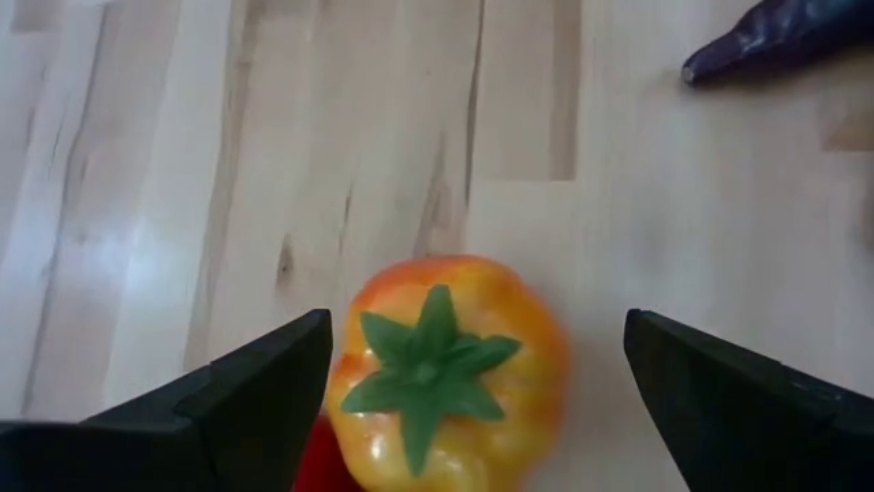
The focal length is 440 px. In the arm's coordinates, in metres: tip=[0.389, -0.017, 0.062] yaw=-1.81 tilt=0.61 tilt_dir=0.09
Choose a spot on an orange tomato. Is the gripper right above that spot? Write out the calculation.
Orange tomato: at (445, 369)
Spot straight below the gripper: (487, 329)
Offset right in the image ≈ -0.010 m
Offset up in the image ≈ -0.011 m
Image right, in the arm's axes = (cos(yaw), sin(yaw)) = (cos(-1.81), sin(-1.81)) = (-0.237, -0.972)
Image up, in the arm's axes = (-sin(yaw), cos(yaw)) = (0.972, -0.237)
Move = offset right · image right + offset up · image up = -0.010 · (-0.237, -0.972) + (-0.011) · (0.972, -0.237) = (-0.008, 0.012) m
Goal = tip + move = (0.389, -0.017) + (-0.008, 0.012) = (0.381, -0.005) m
Distance to move = √((-0.008)² + 0.012²) = 0.014 m
Lined up (within 0.02 m)? 0.014 < 0.02, so yes
